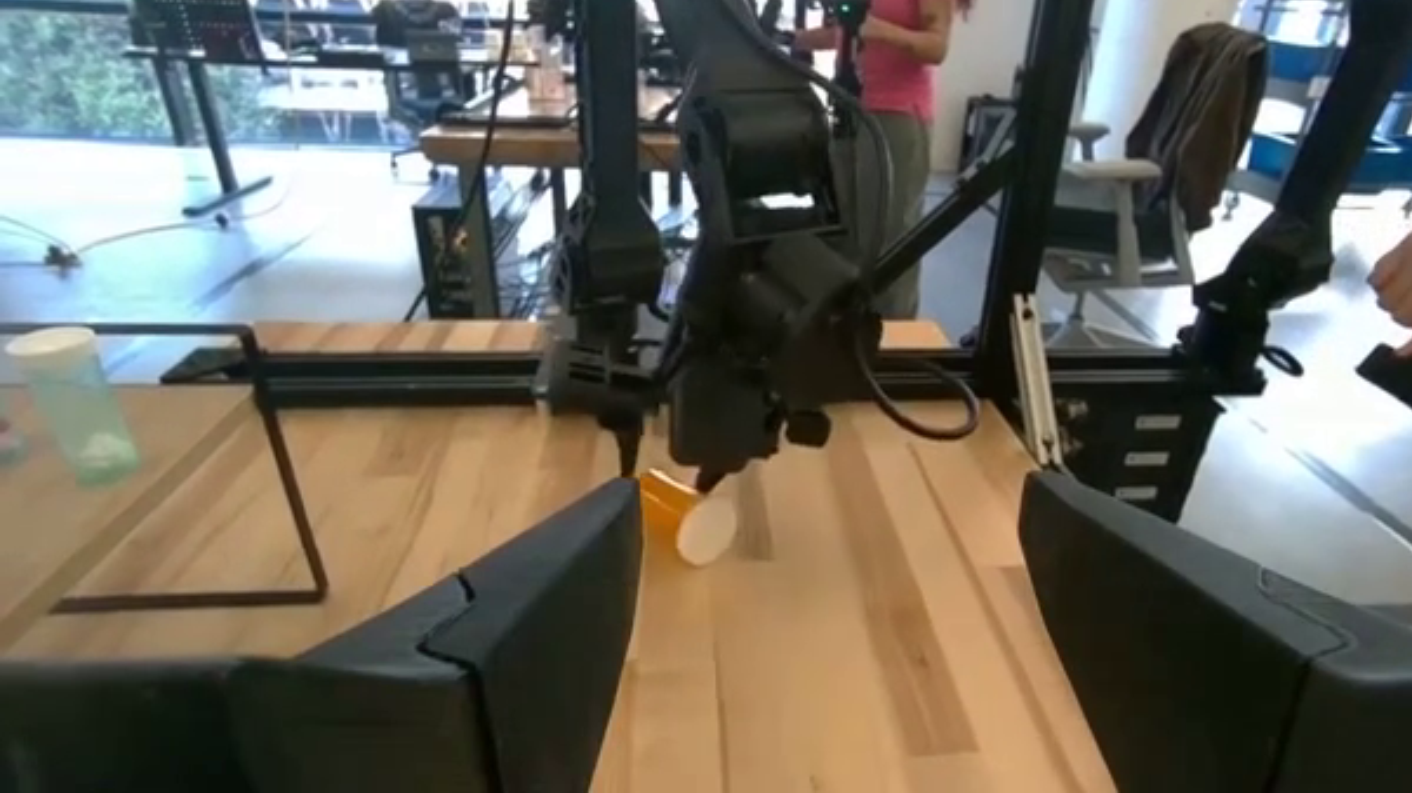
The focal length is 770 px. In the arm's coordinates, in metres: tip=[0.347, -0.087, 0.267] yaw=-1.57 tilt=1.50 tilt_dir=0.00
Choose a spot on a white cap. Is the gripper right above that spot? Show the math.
White cap: pixel (55, 347)
Going straight down, the gripper lands: below the picture
Offset right in the picture ≈ -0.281 m
Offset up in the picture ≈ 0.178 m
Picture right, in the arm's axes = (cos(yaw), sin(yaw)) = (cos(-1.57), sin(-1.57)) = (0.001, -1.000)
Picture up, in the arm's axes = (-sin(yaw), cos(yaw)) = (1.000, 0.001)
Move = offset right × picture right + offset up × picture up = -0.281 × (0.001, -1.000) + 0.178 × (1.000, 0.001) = (0.178, 0.281) m
Goal = tip + move = (0.347, -0.087) + (0.178, 0.281) = (0.525, 0.194) m
Length of the move = √(0.178² + 0.281²) = 0.333 m
Lined up (within 0.02 m)? 0.333 ≥ 0.02, so no
